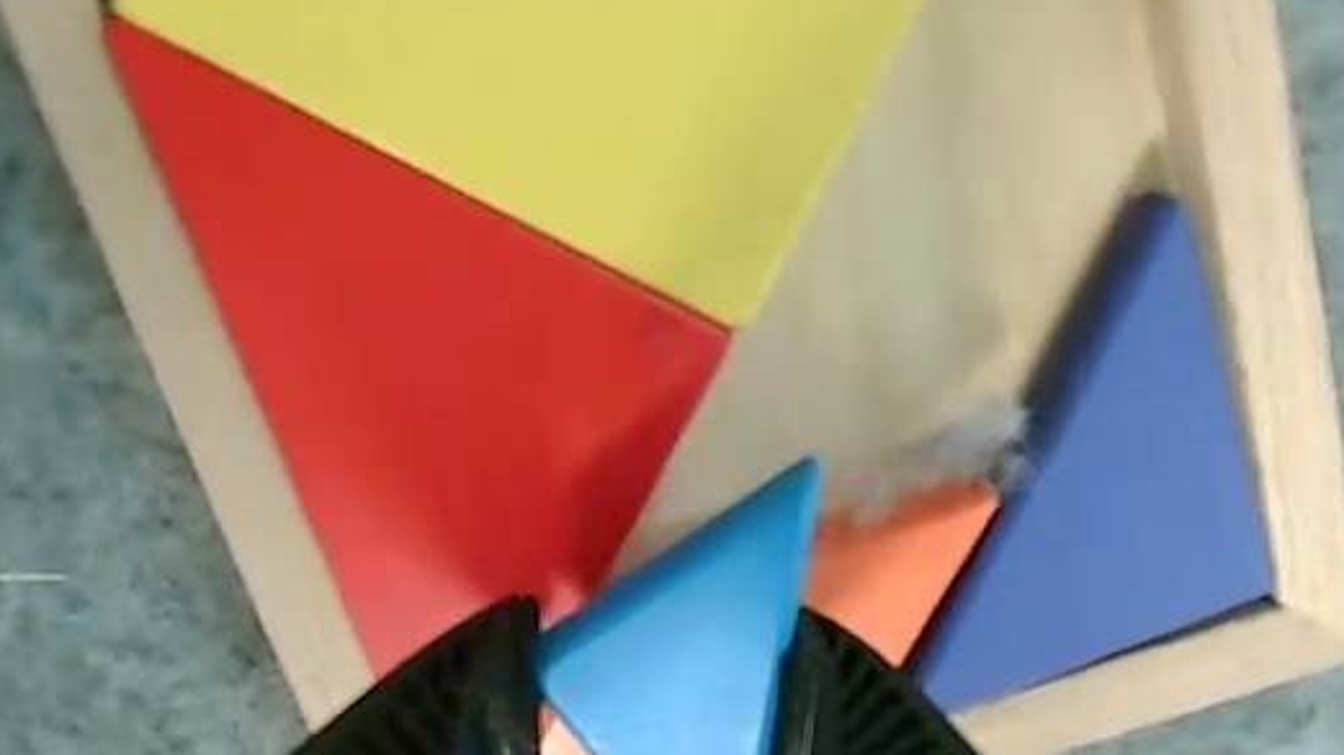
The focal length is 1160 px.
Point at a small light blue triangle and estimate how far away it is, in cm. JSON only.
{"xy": [683, 681], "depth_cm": 11.2}
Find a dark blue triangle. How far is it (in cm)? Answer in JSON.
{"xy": [1110, 477], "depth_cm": 13.0}
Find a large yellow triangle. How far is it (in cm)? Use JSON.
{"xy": [608, 39], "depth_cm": 11.3}
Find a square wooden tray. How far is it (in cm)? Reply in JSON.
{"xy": [91, 117], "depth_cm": 11.1}
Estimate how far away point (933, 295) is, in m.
0.129
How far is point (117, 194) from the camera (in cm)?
11.3
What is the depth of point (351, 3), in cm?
11.0
